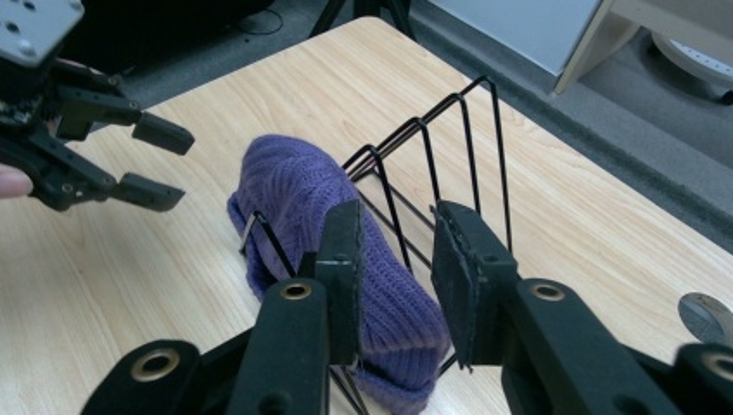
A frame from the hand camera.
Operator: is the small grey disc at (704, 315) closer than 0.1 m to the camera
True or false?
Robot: False
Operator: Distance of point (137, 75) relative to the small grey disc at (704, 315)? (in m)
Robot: 1.7 m
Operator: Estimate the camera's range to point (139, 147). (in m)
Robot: 0.4 m
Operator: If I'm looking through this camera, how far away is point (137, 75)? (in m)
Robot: 1.4 m
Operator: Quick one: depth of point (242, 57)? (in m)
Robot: 1.5 m
